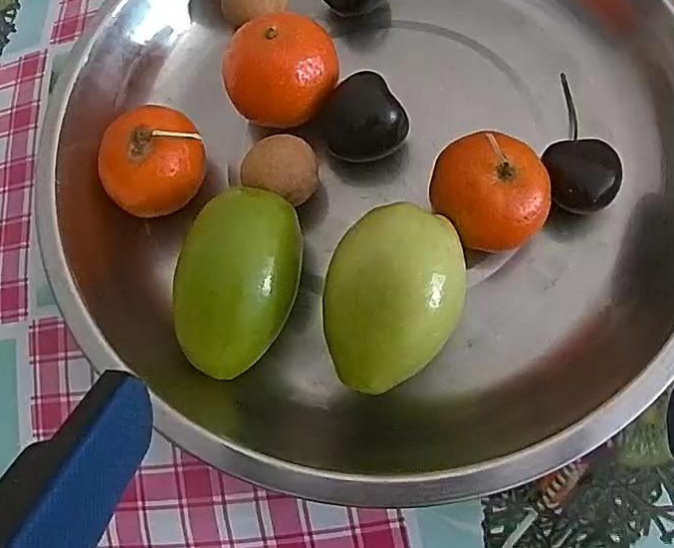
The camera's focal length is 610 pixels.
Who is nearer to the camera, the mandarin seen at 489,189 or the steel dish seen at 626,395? steel dish
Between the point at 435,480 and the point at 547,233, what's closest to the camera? point at 435,480
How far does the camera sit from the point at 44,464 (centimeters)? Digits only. 7.8
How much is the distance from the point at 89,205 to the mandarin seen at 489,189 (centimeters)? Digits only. 13.2
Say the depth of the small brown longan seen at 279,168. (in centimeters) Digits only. 19.0
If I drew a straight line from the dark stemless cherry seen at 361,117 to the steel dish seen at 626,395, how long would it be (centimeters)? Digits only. 11.7
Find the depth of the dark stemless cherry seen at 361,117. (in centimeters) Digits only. 19.2
